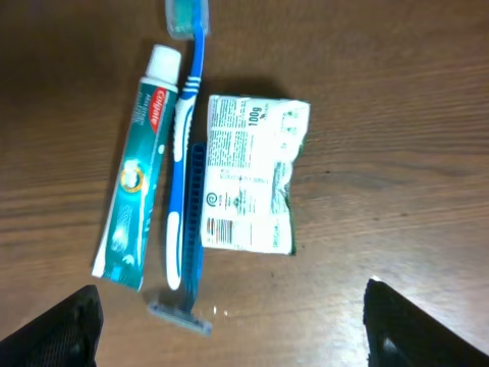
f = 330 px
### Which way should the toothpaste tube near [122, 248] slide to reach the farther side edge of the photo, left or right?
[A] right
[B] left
[A] right

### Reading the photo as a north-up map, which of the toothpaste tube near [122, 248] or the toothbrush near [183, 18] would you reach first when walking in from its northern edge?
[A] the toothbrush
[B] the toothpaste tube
[A] the toothbrush

